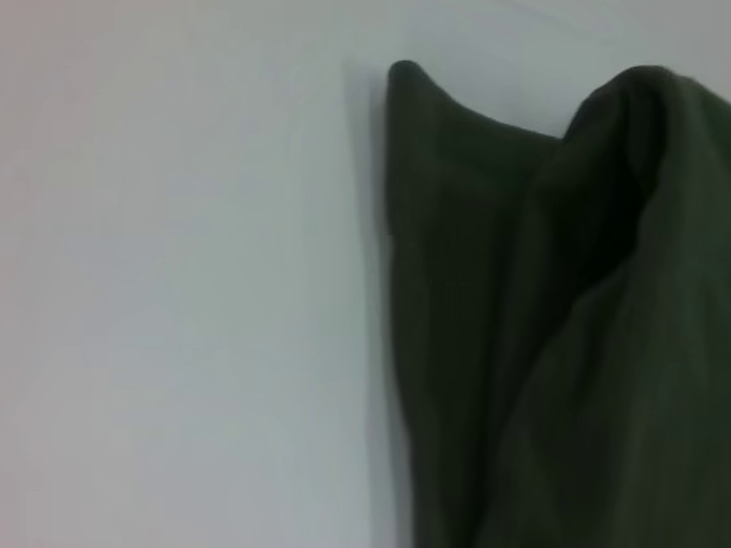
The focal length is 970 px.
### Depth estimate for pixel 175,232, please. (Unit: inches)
~10 inches

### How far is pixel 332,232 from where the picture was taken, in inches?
~11 inches

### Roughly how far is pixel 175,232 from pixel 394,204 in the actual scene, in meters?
~0.07 meters

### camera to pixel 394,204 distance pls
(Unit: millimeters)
~285 millimeters

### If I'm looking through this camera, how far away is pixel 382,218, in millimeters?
~281 millimeters

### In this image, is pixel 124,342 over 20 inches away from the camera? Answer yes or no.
no

